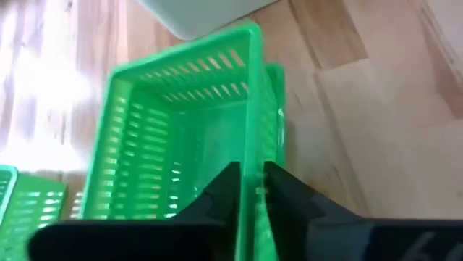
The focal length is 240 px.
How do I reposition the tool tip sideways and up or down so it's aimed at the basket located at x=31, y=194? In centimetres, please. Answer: left 19.9cm, down 7.3cm
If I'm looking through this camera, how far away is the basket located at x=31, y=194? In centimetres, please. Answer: 21.6cm
